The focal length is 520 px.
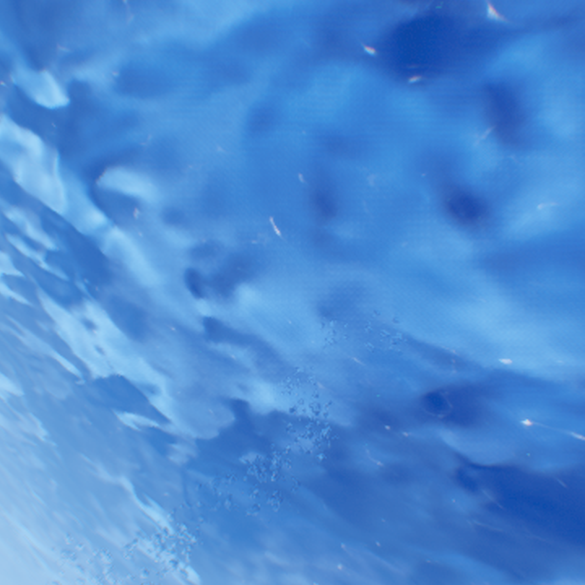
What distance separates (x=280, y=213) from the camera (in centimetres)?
891

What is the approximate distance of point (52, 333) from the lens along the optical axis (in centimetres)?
1602

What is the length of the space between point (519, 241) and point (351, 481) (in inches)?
245

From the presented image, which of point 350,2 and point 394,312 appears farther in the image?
point 394,312

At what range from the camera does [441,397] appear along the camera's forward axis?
8.43 meters

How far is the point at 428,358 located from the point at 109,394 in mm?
10791

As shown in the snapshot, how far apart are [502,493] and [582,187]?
5.11 metres

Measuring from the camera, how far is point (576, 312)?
6717mm

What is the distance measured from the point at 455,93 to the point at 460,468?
5934 millimetres

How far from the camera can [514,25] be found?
6.02 m

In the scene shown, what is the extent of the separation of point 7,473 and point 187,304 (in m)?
22.4

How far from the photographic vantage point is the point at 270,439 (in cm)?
1167

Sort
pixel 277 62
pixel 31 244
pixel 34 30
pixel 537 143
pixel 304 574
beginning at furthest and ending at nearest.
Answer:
pixel 31 244 → pixel 304 574 → pixel 34 30 → pixel 277 62 → pixel 537 143

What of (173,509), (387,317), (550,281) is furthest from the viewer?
(173,509)

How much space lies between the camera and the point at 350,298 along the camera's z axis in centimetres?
874

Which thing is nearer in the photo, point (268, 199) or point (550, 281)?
point (550, 281)

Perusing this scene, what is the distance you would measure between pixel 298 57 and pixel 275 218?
2435 millimetres

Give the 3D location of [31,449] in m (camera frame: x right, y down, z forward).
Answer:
(-11.69, 7.08, 22.45)

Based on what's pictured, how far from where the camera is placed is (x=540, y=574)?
8656 mm

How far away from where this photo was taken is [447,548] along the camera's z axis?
973 cm

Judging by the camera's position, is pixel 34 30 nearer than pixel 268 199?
No

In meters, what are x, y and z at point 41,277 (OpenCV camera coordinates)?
(-7.14, -0.36, 14.86)

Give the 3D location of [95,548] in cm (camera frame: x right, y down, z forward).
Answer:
(-952, 1236, 2358)
